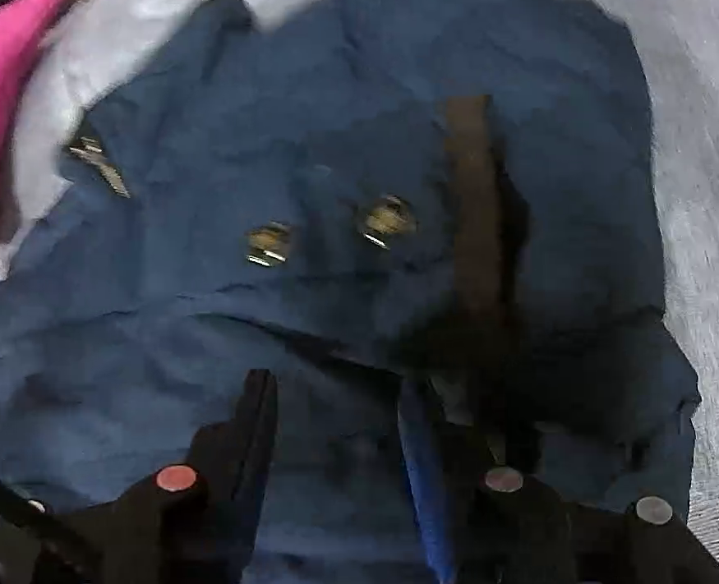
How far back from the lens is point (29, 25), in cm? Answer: 44.7 cm
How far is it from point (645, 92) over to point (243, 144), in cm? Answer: 17.7 cm
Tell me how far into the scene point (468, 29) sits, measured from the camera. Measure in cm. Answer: 16.7 cm
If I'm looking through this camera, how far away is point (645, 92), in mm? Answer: 138 mm
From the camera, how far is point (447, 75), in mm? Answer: 170 mm
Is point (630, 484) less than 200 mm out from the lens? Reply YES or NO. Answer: YES
